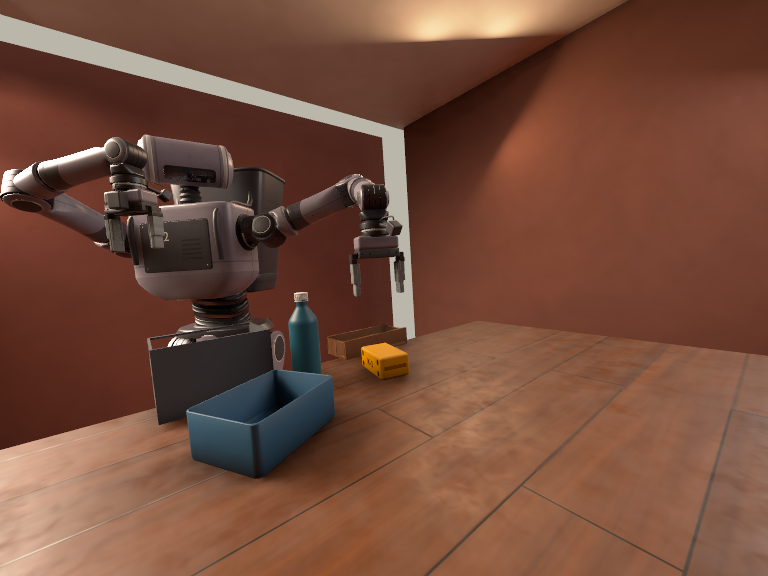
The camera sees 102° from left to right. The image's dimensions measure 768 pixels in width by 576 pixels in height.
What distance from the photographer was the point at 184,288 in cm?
95.7

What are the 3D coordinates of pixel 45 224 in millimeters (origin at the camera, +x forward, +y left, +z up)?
(1871, 2021, 379)

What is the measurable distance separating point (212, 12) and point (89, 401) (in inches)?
94.20

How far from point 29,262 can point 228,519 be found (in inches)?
97.37

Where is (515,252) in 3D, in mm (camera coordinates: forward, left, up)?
(2309, -969, 262)

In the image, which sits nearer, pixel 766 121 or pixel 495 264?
pixel 766 121

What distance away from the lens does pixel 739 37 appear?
139.6cm

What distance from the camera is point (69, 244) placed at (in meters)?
1.94

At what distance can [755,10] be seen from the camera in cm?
135.4

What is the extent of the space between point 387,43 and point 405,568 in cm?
236.3

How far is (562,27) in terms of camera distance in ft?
6.07

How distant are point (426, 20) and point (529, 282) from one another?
1.73m

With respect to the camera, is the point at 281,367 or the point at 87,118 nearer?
the point at 281,367

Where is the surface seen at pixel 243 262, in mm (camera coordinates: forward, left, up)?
(987, 443, 80)

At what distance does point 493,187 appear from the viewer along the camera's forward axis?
2395mm

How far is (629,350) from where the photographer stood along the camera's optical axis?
768mm

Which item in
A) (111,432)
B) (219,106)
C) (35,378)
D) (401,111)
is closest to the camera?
(111,432)

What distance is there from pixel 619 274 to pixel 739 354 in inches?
50.95

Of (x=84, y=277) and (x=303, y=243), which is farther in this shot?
(x=303, y=243)

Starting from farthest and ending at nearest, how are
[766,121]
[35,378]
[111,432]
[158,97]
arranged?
[158,97], [35,378], [766,121], [111,432]

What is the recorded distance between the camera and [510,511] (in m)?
0.31

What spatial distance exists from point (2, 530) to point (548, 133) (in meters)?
2.60

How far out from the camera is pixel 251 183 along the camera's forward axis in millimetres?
1106
